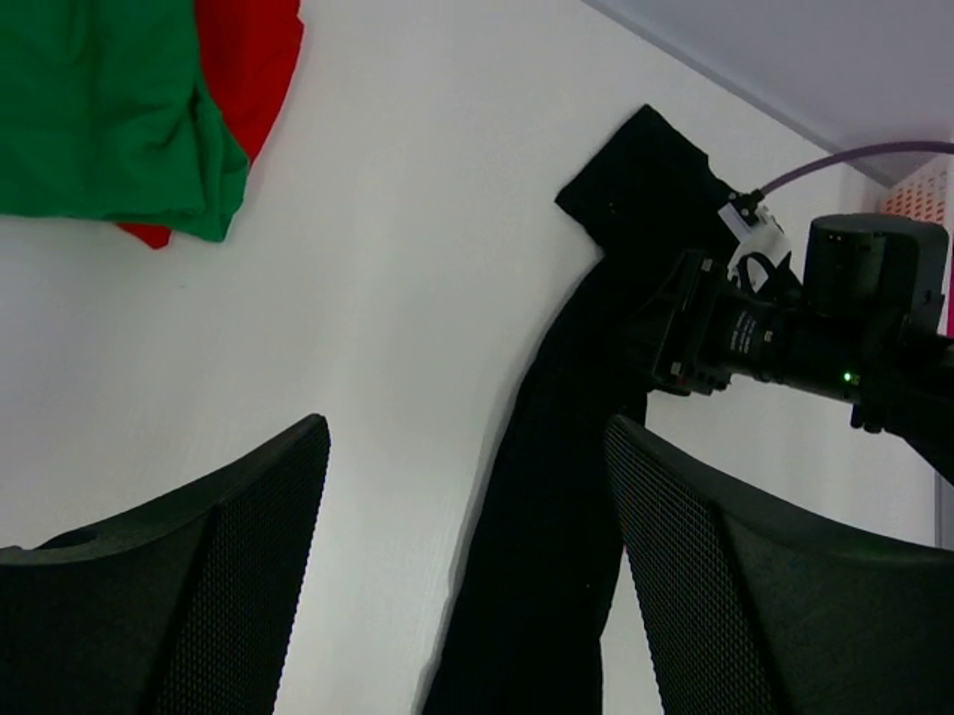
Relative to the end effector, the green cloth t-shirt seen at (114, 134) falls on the left.
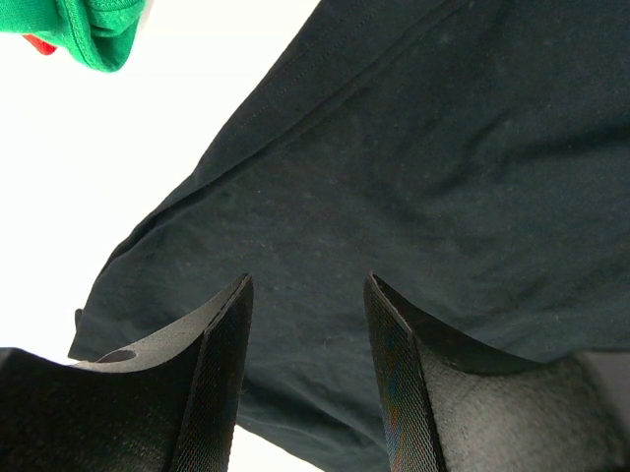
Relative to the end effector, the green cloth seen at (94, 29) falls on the left.
